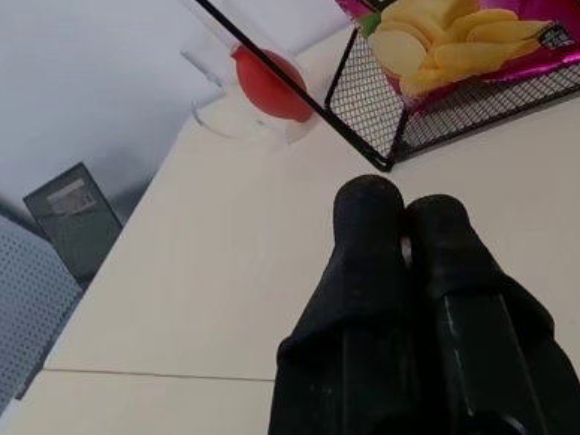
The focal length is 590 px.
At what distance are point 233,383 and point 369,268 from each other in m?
0.329

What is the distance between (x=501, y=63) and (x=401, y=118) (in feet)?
0.325

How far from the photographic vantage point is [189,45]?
1.632 feet

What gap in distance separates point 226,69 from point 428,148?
21.4 centimetres

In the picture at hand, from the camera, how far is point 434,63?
1.061 ft

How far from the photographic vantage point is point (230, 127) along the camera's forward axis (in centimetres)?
69.2

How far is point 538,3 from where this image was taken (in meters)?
0.283

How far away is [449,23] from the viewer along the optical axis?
0.975 feet

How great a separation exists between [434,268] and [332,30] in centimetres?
59.2

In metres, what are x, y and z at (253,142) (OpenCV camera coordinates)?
(-0.037, -0.077, 0.613)

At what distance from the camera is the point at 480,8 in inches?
11.26

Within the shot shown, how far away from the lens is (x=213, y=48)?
0.497 metres

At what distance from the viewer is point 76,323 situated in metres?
0.686

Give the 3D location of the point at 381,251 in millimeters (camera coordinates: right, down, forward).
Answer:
(12, 4, 76)

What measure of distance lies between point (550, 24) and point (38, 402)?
0.588m

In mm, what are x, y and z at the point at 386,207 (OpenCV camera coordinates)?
(14, -1, 87)

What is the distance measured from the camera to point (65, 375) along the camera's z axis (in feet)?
2.031
